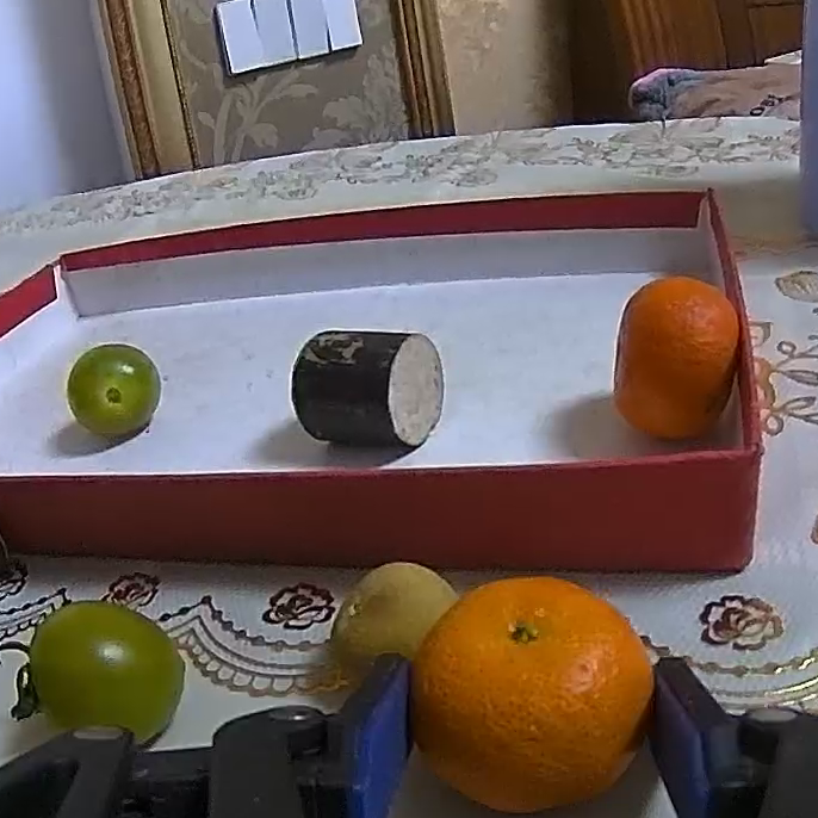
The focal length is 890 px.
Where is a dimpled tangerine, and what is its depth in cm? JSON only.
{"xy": [528, 687], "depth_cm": 12.5}
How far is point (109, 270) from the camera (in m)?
0.398
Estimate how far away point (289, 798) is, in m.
0.078
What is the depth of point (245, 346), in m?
0.351
